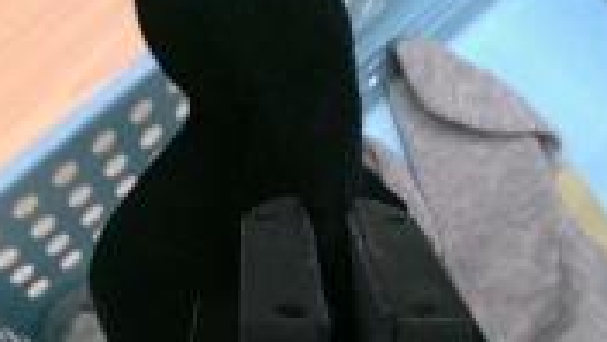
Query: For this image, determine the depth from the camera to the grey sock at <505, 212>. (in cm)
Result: Approx. 27.6 cm
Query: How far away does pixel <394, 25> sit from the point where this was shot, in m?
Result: Approx. 0.324 m
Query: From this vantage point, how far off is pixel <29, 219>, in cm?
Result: Approx. 22.6 cm
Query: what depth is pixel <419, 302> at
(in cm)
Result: Approx. 8.7 cm
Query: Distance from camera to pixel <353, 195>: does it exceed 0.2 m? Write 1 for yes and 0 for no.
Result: 0
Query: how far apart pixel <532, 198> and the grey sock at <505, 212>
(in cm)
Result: Approx. 1.1 cm
